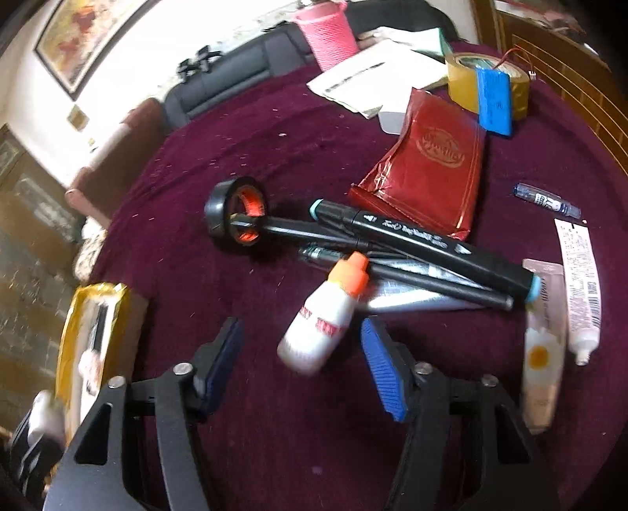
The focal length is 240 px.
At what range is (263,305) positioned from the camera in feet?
0.553

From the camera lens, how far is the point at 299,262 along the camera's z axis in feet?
0.573

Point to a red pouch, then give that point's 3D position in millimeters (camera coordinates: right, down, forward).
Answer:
[428, 157], at (82, -65, 132)

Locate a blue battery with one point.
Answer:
(490, 90)

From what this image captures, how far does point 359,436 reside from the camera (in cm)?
10.2

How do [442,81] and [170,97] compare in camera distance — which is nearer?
[442,81]

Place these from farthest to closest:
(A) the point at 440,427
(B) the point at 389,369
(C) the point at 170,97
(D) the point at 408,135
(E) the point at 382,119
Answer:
(C) the point at 170,97 > (E) the point at 382,119 > (D) the point at 408,135 > (B) the point at 389,369 > (A) the point at 440,427

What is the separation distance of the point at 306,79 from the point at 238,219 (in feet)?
1.197

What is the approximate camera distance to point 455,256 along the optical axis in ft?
0.319

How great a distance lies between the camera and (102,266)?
0.348 meters

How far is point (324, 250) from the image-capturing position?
159 millimetres

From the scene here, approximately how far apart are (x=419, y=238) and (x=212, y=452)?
7.63 inches

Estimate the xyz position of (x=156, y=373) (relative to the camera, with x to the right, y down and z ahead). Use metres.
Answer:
(-0.136, 0.107, 0.176)

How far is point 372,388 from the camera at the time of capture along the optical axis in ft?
0.373

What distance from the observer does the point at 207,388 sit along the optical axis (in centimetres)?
6.6

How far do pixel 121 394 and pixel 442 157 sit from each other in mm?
205

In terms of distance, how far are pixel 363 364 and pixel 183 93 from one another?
1.648 metres

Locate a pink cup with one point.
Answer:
[327, 35]

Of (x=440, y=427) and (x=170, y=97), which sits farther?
(x=170, y=97)

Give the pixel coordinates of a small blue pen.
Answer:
(545,200)

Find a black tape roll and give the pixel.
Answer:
[234,213]

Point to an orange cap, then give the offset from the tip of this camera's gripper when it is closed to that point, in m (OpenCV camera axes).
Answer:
(353, 274), offset (0.025, -0.028, -0.007)

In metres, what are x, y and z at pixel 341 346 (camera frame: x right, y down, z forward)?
(0.023, 0.051, 0.133)
